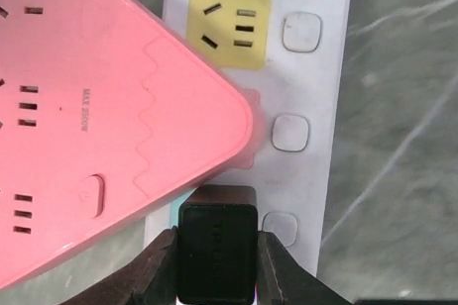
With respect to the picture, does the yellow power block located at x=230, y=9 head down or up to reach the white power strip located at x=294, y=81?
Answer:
Down.
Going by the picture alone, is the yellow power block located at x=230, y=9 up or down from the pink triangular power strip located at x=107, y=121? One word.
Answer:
Up.
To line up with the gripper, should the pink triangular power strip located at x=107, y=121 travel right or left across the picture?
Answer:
Right.
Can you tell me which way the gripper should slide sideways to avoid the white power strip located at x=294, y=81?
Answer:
Left.
